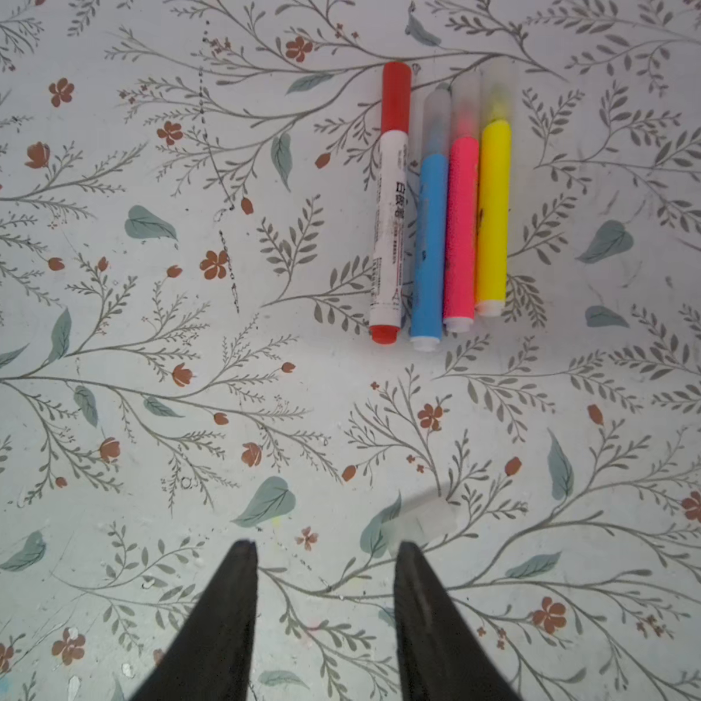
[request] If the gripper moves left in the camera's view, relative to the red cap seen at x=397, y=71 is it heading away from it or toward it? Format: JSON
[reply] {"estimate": "away from it"}
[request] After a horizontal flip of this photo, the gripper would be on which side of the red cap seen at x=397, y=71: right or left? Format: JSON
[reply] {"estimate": "right"}
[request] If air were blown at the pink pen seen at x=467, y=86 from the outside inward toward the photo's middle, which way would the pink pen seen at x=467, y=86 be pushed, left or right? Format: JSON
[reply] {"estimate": "left"}
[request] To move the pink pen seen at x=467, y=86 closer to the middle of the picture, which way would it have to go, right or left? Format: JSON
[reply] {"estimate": "left"}
